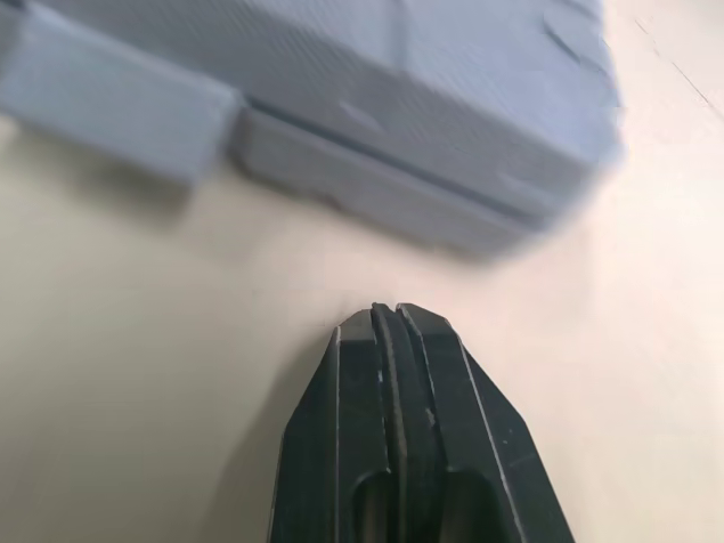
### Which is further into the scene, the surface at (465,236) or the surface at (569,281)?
surface at (569,281)

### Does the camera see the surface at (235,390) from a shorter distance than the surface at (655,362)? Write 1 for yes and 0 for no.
1

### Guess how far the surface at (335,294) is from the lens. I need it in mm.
95

